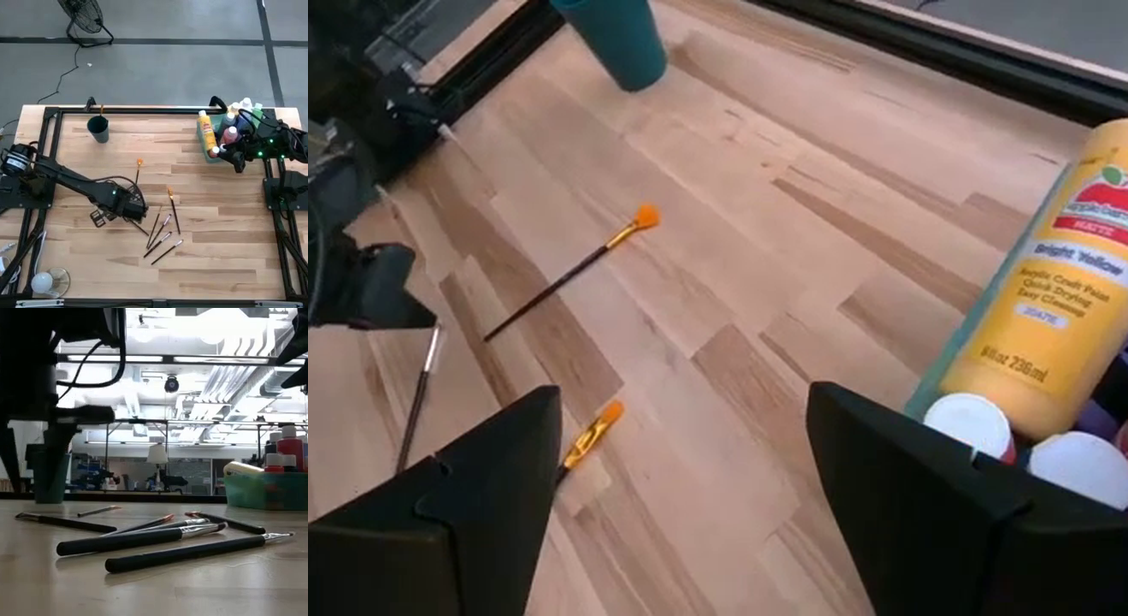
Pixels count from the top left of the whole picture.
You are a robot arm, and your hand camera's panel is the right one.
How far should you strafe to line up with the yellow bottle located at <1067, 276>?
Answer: 15.9 cm to the right.
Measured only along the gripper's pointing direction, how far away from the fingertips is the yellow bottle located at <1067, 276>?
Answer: 11.4 cm.
